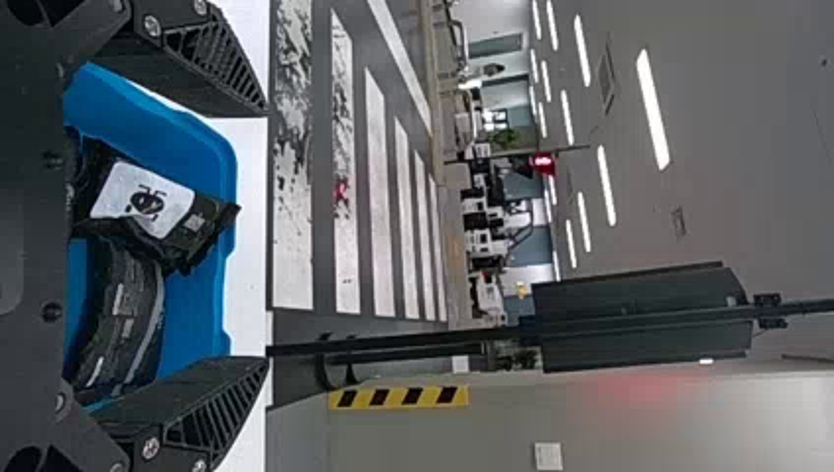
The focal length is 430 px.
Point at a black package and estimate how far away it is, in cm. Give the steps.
Location: (115, 354)
Edges: (85, 320), (162, 335)
Size in pixels = sqrt((162 - 85)**2 + (335 - 320)**2) = 78 px
Physical size ~ 6.4 cm
Distance from the camera = focal length * physical size / size in pixels = 430 * 6.4 / 78 = 35.3 cm
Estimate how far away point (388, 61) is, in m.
4.650
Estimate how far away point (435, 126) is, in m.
7.120
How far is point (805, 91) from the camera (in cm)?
219.9
